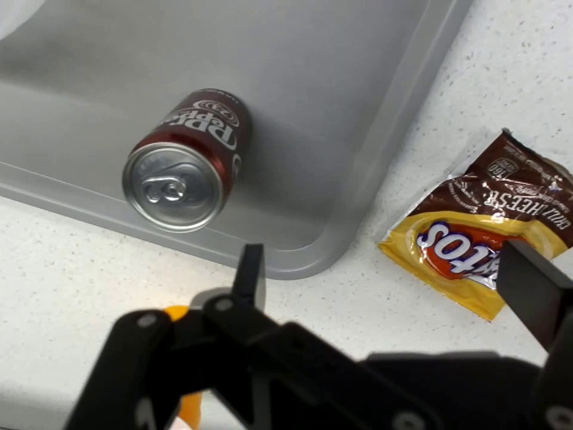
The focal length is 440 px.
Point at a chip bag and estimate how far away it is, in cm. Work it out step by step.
Position in the image: (514, 199)
Endpoints: (427, 283), (565, 169)
Size in pixels = sqrt((565 - 427)**2 + (283 - 169)**2) = 179 px
Actual size ~ 13.0 cm
Depth = focal length * actual size / size in pixels = 440 * 13.0 / 179 = 32.0 cm
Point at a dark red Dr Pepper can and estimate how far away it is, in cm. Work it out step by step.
Position in the image: (185, 159)
Endpoints: (158, 125), (228, 195)
Size in pixels = sqrt((228 - 158)**2 + (195 - 125)**2) = 99 px
Actual size ~ 5.4 cm
Depth = focal length * actual size / size in pixels = 440 * 5.4 / 99 = 24.0 cm
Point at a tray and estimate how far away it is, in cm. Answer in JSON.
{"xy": [34, 112], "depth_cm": 32.5}
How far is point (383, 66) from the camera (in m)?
0.30
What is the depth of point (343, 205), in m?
0.35
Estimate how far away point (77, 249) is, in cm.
38.8
